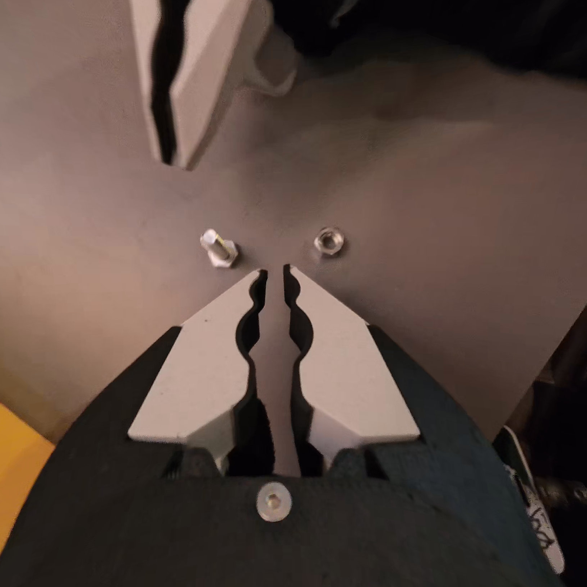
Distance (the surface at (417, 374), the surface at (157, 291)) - 6.2 in
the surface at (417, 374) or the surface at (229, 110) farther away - the surface at (229, 110)
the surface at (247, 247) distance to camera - 7.2 in
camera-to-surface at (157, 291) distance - 7.1 in
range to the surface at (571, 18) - 6.9 in
